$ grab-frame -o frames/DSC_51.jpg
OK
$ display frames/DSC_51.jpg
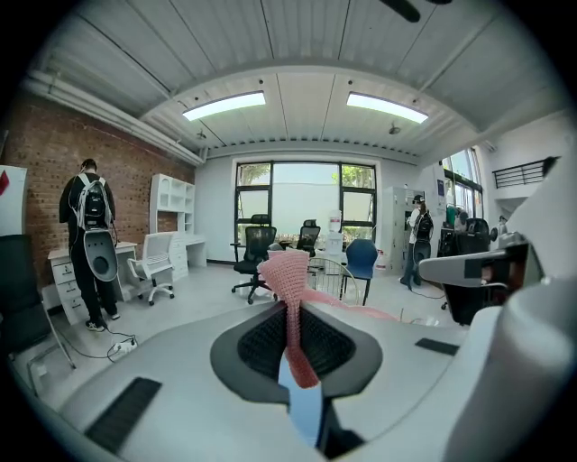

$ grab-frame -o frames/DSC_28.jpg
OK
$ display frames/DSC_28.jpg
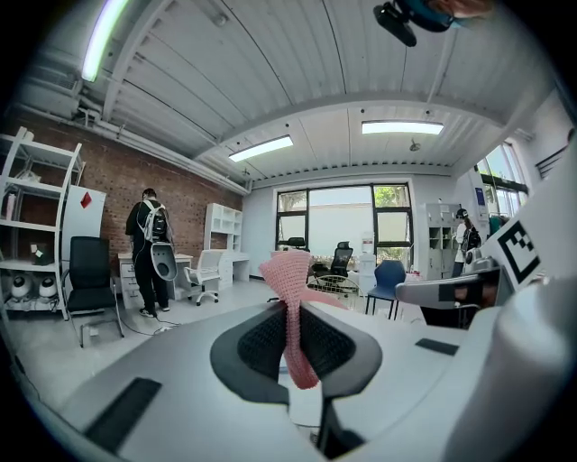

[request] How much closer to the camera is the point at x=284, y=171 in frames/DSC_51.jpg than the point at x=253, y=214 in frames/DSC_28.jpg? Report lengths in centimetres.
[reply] 72 centimeters
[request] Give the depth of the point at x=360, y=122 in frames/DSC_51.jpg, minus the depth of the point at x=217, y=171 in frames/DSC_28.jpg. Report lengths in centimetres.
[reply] -139 centimeters
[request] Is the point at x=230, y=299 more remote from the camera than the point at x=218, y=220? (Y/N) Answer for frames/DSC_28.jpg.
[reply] N
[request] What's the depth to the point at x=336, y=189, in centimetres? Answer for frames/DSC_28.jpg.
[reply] Around 335 centimeters
